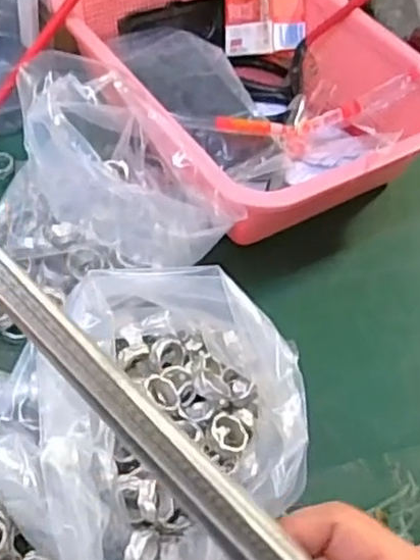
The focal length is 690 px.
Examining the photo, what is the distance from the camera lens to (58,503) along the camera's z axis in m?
0.299

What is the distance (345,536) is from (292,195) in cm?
22.7

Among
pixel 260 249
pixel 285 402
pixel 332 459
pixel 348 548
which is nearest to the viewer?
pixel 348 548

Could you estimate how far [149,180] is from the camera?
0.474m

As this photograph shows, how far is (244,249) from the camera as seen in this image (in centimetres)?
50.2

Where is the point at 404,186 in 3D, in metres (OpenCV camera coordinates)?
(0.157, -0.077, 0.570)

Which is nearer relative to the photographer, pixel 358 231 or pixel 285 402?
pixel 285 402

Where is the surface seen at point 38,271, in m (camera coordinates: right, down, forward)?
(-0.109, -0.005, 0.429)

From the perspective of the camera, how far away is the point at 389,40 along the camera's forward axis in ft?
1.793

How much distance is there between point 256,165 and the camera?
525 millimetres

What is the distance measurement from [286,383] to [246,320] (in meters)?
0.033

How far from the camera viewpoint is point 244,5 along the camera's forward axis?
60.1 cm

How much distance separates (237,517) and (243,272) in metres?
0.256

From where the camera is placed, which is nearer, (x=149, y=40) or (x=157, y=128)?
(x=157, y=128)

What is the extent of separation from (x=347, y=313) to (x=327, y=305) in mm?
14

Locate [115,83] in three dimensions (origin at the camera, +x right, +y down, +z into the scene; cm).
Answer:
(-6.3, -13.2, 45.3)

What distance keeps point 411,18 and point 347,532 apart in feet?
5.862

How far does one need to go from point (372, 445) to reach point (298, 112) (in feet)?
0.893

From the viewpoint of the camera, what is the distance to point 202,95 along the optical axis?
543mm

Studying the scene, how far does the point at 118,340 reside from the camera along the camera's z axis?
0.385 m

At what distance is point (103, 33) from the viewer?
588 millimetres

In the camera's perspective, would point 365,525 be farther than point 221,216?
No

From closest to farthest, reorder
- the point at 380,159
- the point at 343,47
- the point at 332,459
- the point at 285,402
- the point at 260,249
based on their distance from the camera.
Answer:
the point at 285,402
the point at 332,459
the point at 380,159
the point at 260,249
the point at 343,47
